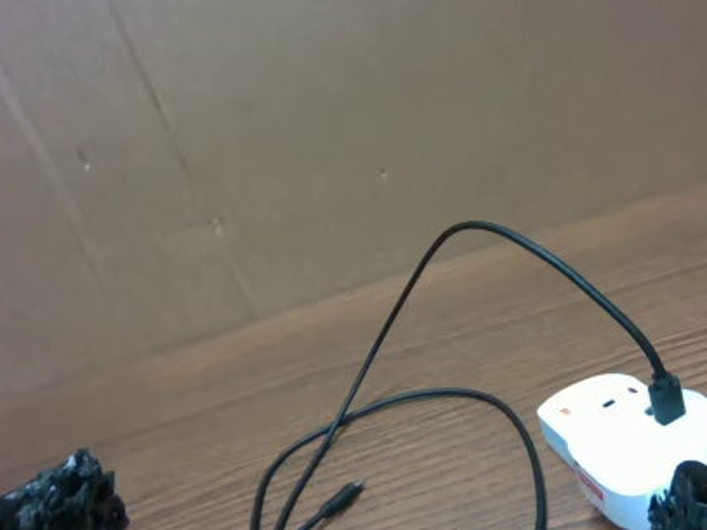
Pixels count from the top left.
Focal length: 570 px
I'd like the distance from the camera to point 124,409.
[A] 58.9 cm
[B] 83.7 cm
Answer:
A
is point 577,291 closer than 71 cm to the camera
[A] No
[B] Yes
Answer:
B
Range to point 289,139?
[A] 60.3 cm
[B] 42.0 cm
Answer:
A
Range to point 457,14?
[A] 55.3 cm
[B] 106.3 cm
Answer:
A
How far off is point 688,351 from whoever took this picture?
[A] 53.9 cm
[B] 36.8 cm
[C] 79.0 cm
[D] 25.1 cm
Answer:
B
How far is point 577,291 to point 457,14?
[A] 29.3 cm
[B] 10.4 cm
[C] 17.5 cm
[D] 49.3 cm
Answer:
A
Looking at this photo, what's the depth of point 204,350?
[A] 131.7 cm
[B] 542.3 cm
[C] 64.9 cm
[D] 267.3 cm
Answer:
C
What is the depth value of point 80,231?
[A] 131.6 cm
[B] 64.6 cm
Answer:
B
